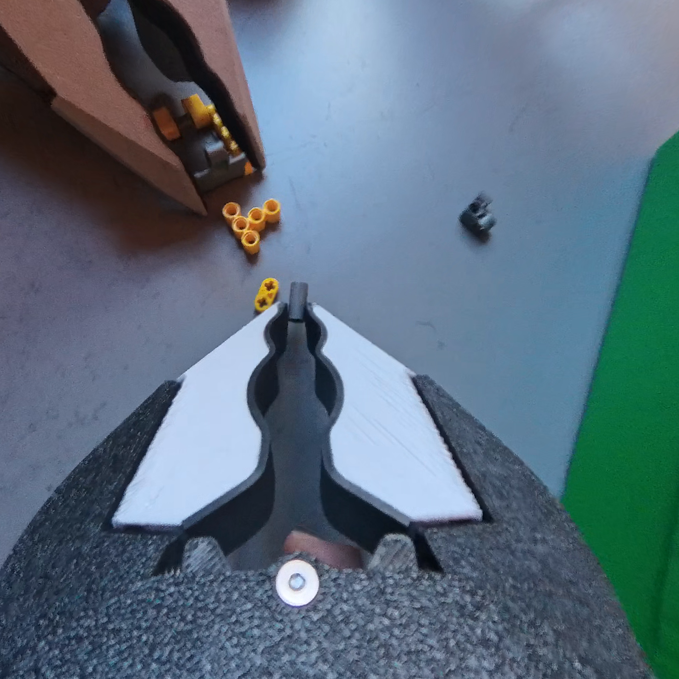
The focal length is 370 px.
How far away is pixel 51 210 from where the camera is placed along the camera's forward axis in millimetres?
157

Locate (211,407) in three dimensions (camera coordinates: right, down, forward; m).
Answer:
(-0.031, 0.016, 0.083)

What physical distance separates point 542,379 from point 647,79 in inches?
6.81

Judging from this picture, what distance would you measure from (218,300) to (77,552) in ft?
0.387

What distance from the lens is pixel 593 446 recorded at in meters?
0.153

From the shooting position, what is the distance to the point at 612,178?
0.653 feet

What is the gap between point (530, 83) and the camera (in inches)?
8.11

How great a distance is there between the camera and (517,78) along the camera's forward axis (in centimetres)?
20.6

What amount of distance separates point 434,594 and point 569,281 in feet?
0.560

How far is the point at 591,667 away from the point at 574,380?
0.142 meters

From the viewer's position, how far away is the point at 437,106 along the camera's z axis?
196 mm

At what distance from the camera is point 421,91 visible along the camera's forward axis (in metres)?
0.197

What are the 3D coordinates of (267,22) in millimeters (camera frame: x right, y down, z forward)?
(-41, -165, 194)

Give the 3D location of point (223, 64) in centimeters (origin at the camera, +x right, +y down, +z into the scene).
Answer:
(-4.7, -10.5, 14.0)

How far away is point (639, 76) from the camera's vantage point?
0.705 feet

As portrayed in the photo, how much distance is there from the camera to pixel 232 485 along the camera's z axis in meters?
0.066

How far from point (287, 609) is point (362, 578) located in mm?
11
